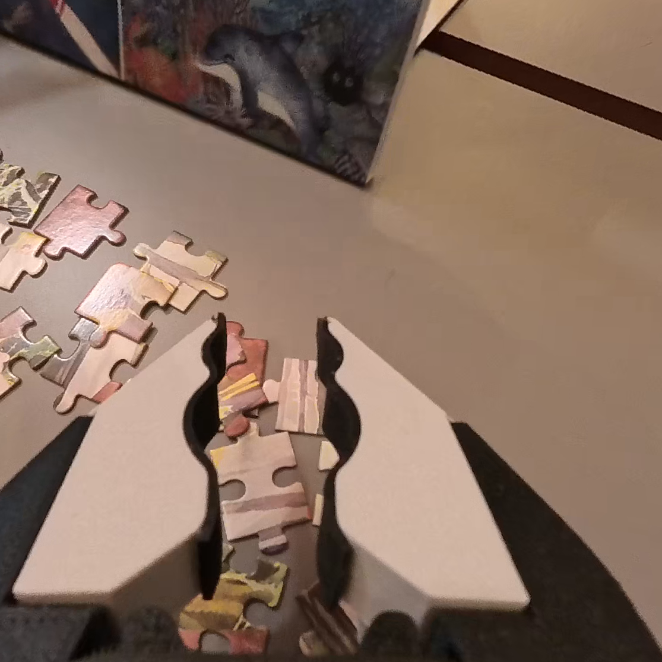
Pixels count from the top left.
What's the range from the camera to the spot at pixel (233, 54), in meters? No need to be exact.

0.23

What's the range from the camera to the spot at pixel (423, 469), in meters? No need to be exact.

0.08

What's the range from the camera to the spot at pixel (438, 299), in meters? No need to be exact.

0.22

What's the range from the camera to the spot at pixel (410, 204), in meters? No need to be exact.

0.24

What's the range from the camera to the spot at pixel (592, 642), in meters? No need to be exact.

0.06

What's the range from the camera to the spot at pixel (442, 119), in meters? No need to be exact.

0.27

